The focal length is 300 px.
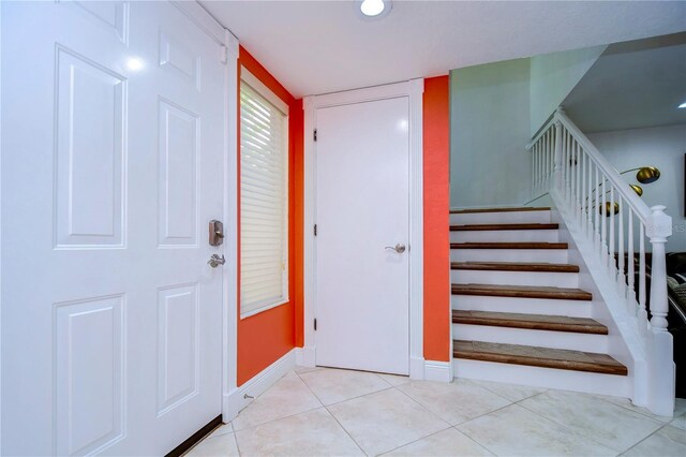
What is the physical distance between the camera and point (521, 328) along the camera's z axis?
7.27 feet

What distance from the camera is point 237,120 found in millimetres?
1770

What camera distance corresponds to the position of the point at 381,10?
147cm

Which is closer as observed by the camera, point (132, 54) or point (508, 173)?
point (132, 54)

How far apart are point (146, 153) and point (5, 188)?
0.46m

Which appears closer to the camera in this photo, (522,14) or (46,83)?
(46,83)

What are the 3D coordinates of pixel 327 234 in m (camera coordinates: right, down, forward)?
(-0.12, 0.05, 2.40)

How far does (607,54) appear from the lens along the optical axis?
82.0 inches

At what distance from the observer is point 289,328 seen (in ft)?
7.79

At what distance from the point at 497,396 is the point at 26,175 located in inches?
97.1

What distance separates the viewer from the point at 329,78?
2164mm

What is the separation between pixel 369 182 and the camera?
231 centimetres

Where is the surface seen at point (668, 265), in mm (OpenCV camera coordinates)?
(3056, 347, 2830)

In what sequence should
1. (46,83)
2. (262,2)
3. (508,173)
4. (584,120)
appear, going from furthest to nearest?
(508,173), (584,120), (262,2), (46,83)

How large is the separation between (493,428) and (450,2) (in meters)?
2.15

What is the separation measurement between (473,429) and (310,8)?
7.47ft

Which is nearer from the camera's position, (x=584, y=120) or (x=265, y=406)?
(x=265, y=406)

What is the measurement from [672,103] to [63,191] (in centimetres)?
447

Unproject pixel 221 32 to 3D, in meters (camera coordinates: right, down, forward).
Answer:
(-0.66, -1.06, 1.64)

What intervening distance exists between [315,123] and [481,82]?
3114 millimetres

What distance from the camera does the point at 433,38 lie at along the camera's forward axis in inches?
68.1

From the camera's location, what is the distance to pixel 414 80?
2195mm

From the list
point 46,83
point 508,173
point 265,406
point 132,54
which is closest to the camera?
point 46,83
